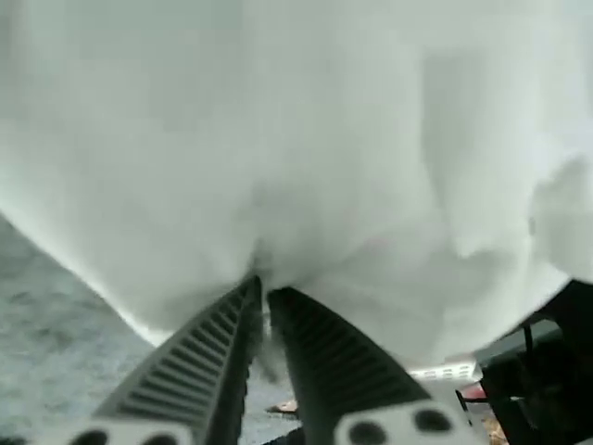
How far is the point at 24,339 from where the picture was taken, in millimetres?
The point at 24,339 sits about 139 mm away.
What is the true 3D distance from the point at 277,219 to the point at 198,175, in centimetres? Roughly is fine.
About 4 cm.
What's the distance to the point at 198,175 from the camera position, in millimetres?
It's about 135 mm away.
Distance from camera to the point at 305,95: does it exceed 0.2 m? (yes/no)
No
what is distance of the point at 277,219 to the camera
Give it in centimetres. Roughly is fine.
I'd estimate 16 cm.
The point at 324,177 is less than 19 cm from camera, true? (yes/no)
Yes
